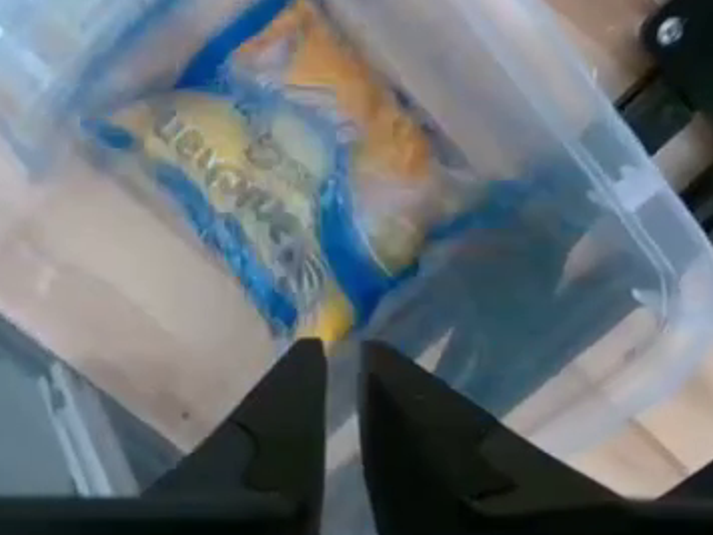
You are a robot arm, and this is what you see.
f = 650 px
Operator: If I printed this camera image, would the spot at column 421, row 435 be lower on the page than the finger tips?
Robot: yes
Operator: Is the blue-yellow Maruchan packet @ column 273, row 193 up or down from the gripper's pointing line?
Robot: down
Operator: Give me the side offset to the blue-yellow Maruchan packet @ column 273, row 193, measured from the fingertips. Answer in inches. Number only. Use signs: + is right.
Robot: -0.6
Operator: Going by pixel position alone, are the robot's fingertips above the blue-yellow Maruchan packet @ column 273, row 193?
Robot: no
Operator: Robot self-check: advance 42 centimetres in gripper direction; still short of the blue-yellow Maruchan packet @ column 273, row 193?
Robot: no
